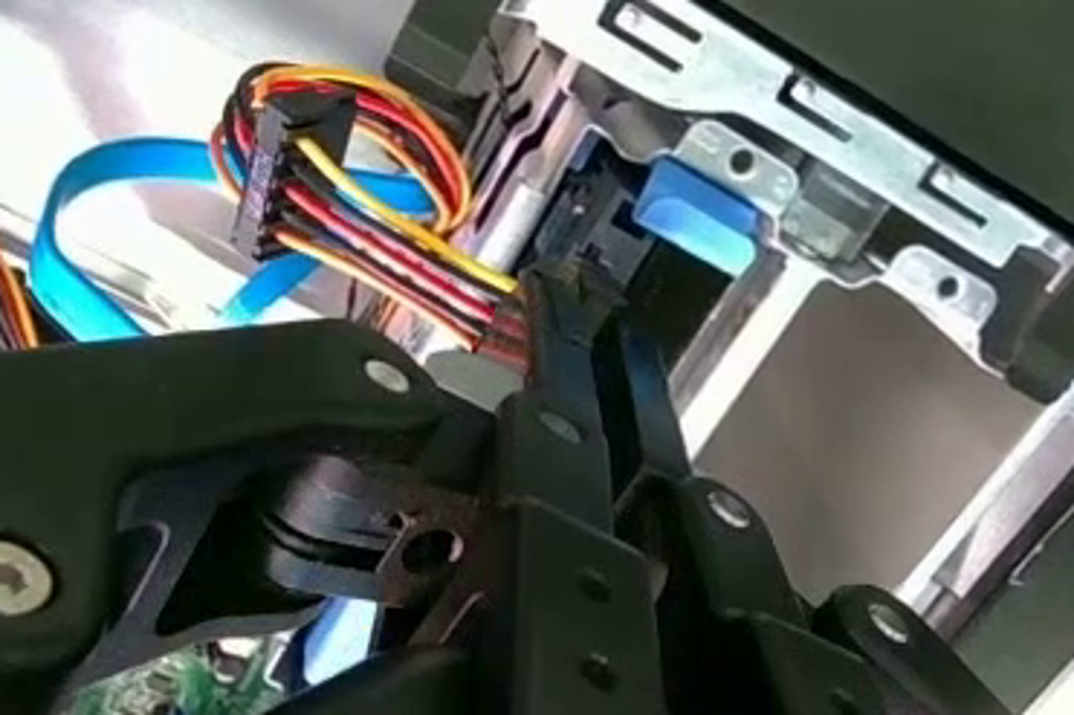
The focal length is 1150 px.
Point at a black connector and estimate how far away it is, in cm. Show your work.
Pixel: (316, 114)
Endpoints: (269, 255), (314, 91)
Size in the image = √((314 - 269)² + (255 - 91)²) = 170 px
True size ≈ 2.4 cm
Depth = focal length × true size / size in the image = 1150 × 2.4 / 170 = 16.2 cm
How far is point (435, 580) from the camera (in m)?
0.117
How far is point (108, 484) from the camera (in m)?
0.084
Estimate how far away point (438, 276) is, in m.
0.161
